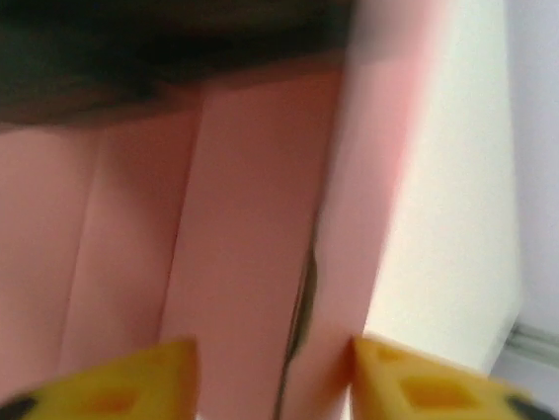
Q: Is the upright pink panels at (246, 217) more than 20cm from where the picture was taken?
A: No.
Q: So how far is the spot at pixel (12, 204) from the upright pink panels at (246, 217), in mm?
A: Around 73mm, point to point.
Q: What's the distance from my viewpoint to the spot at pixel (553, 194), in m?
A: Somewhere near 0.524m.
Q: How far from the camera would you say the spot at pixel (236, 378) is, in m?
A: 0.090m, roughly.
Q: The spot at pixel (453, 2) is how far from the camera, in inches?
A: The depth is 13.8in.
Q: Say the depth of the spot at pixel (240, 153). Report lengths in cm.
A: It's 9.6cm away.
